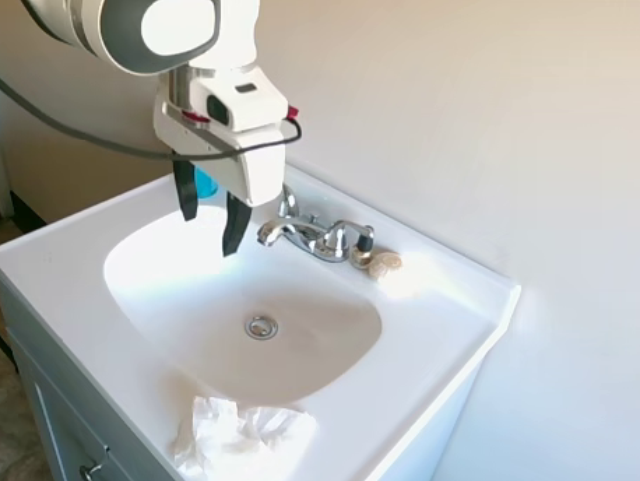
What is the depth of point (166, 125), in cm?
62.3
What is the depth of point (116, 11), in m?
0.403
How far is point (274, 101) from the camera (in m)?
0.506
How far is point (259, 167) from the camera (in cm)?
50.6
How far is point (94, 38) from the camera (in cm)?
42.7
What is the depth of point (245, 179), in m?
0.518
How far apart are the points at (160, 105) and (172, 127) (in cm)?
3.3
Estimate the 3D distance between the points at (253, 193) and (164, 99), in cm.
17.4
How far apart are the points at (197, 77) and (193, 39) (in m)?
0.066
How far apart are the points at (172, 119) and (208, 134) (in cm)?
7.1
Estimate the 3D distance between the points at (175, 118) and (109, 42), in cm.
19.4
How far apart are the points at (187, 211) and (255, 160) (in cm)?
19.1
